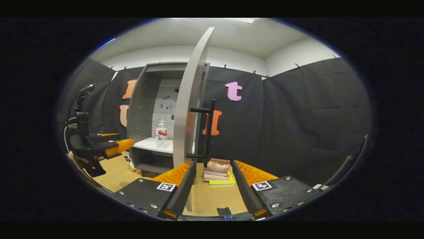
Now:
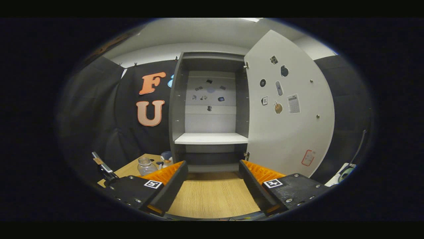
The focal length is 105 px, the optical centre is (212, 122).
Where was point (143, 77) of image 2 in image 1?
[128, 82]
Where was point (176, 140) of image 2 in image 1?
[134, 144]
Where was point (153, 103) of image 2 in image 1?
hidden
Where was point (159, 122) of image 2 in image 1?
hidden
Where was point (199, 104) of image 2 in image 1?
[165, 112]
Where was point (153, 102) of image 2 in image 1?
hidden
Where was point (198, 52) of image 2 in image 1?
[163, 64]
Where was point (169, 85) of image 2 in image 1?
hidden
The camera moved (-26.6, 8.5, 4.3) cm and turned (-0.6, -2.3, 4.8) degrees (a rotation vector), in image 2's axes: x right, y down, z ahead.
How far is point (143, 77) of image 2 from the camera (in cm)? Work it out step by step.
In image 1: (128, 82)
Lens distortion: too large to triangulate
Depth by eye ~ 85.6 cm
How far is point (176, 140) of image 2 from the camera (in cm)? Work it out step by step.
In image 1: (134, 144)
Lens distortion: too large to triangulate
Depth by eye ~ 48.0 cm
